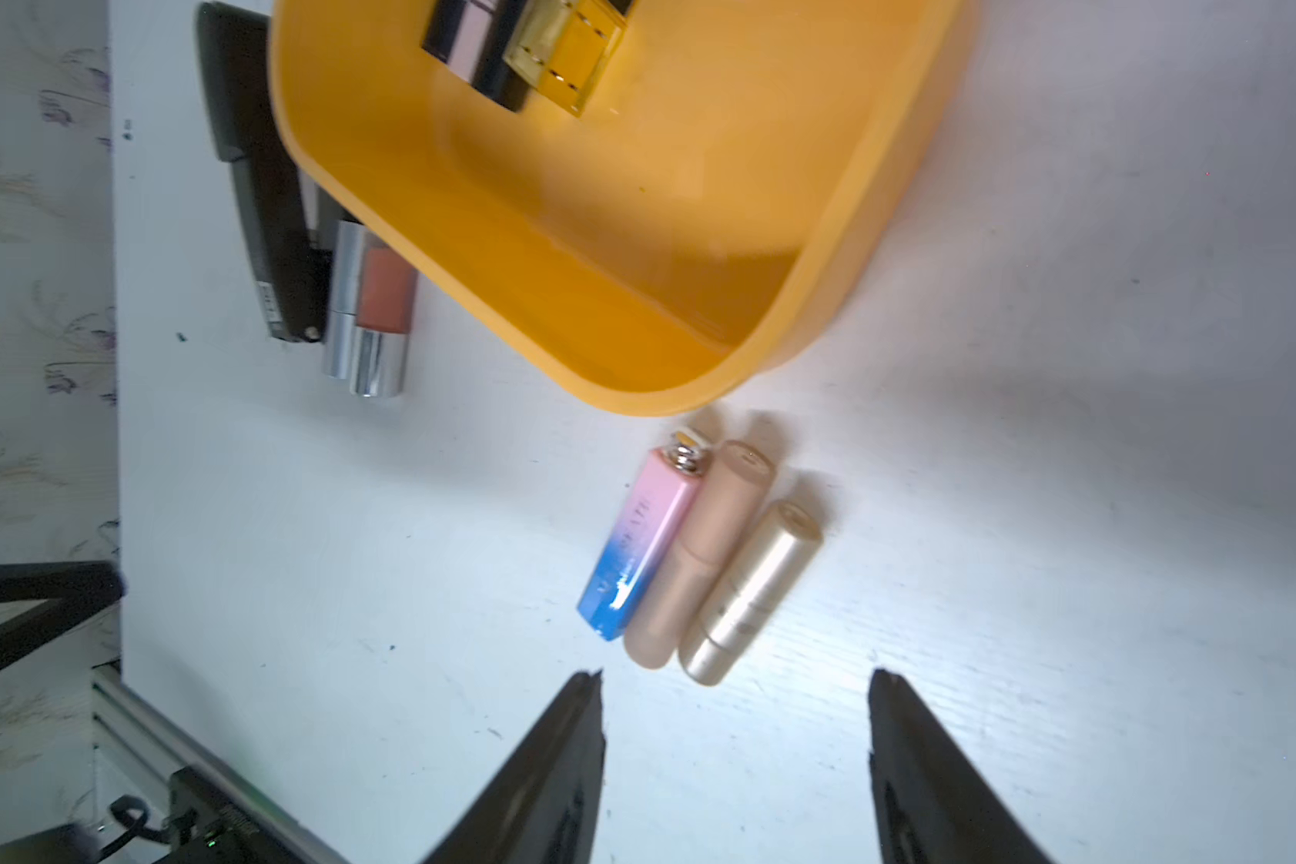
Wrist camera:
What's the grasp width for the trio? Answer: 63 mm.
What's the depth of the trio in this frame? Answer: 176 mm.
